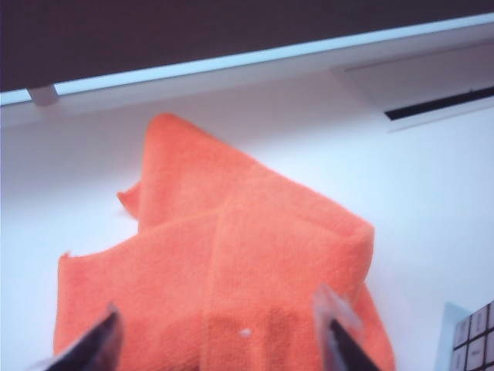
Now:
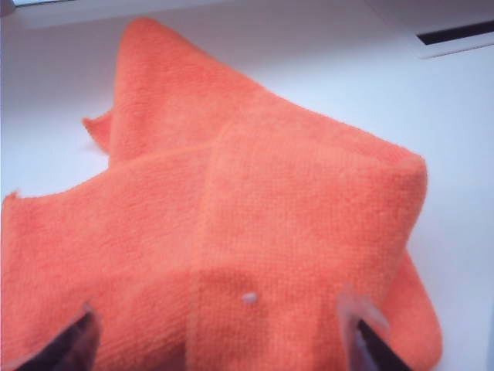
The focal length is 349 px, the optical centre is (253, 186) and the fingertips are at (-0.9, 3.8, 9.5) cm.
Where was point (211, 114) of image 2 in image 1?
[216, 186]
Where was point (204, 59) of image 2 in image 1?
[212, 142]
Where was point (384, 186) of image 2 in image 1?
[338, 252]
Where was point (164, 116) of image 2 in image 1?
[180, 189]
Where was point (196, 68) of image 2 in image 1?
[205, 150]
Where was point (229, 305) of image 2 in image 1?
[230, 338]
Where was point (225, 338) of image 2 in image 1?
[228, 362]
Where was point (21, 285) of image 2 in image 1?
[77, 325]
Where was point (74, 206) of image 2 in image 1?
[112, 263]
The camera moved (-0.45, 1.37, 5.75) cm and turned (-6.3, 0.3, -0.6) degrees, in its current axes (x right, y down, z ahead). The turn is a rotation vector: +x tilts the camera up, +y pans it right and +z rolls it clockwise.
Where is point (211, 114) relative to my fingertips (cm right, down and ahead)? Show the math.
Same point in image 1: (216, 186)
Lens distortion: small
Corrected for the turn = (216, 186) rotated by (6.3, -0.3, 0.6) degrees = (214, 147)
Shift in y = 147 - 114 = 33 px
Pixels from centre = 147 - 186 = -39 px
Depth = (focal length * move down - pixels from centre * move ahead) / shift = (349 * 1.37 - (-39) * 5.75) / 33 = (478.13 - (-224.25)) / 33 = 702.38 / 33 = 21.3 cm
Right of the camera = (x - centre x) * depth / focal length = (211 - 253) * 21.3 / 349 = -2.6 cm
Down from the camera = (y - centre y) * depth / focal length = (114 - 186) * 21.3 / 349 = -4.4 cm
Offset = (right, down, depth) - fingertips = (-2.6, -4.4, 21.3) - (-0.9, 3.8, 9.5) = (-1.7, -8.2, 11.8) cm
Between the fingers? no
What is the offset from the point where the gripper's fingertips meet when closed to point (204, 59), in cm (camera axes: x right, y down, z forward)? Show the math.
Same point in image 1: (212, 142)
Lens distortion: small
Corrected for the turn = (212, 142) rotated by (6.3, -0.3, 0.6) degrees = (210, 102)
Shift in y = 102 - 59 = 43 px
Pixels from centre = 102 - 186 = -84 px
Depth = (focal length * move down - pixels from centre * move ahead) / shift = (349 * 1.37 - (-84) * 5.75) / 43 = (478.13 - (-483)) / 43 = 961.13 / 43 = 22.4 cm
Right of the camera = (x - centre x) * depth / focal length = (204 - 253) * 22.4 / 349 = -3.1 cm
Down from the camera = (y - centre y) * depth / focal length = (59 - 186) * 22.4 / 349 = -8.2 cm
Offset = (right, down, depth) - fingertips = (-3.1, -8.2, 22.4) - (-0.9, 3.8, 9.5) = (-2.2, -12.0, 12.9) cm
Between the fingers? no
